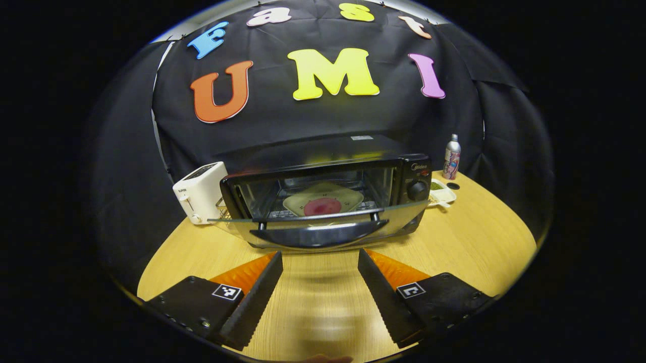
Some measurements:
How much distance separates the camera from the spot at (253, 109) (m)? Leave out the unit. 0.511
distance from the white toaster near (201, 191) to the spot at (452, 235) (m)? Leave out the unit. 0.616
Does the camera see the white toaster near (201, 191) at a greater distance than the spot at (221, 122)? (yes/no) no
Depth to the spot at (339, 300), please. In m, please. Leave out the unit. 0.179
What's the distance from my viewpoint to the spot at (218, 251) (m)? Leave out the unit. 0.291
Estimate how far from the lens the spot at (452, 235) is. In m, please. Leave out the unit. 0.239
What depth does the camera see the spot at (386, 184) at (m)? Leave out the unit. 0.253
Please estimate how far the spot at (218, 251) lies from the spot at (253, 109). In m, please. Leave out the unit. 0.545
